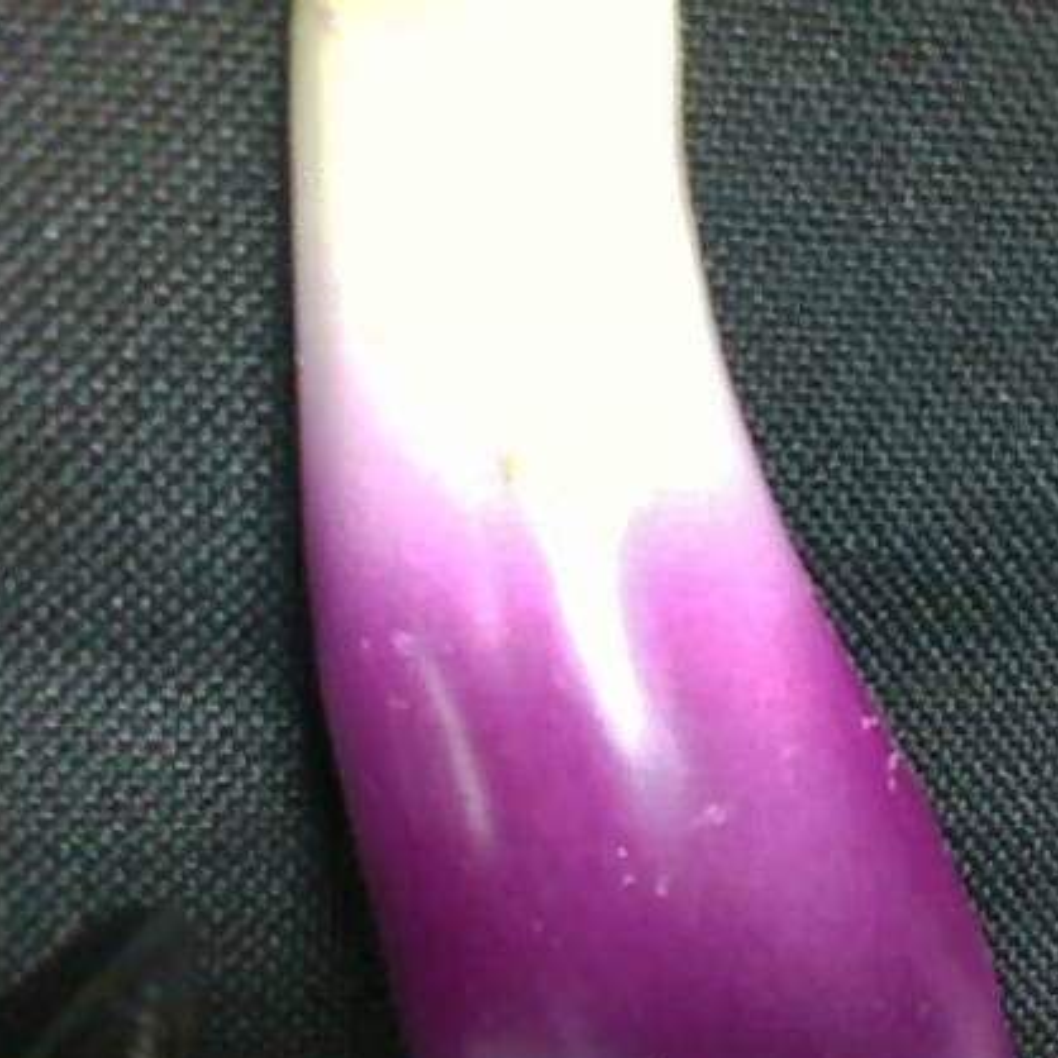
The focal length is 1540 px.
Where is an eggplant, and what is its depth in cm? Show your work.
Location: (682, 942)
Endpoints: (322, 691), (806, 570)
Apparent size = sqrt((806 - 322)^2 + (691 - 570)^2) = 499 px
Real size: about 3.9 cm
Depth = focal length * real size / apparent size = 1540 * 3.9 / 499 = 12.0 cm
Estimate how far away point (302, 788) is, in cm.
14.9
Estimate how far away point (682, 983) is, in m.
0.113
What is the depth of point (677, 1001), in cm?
11.3
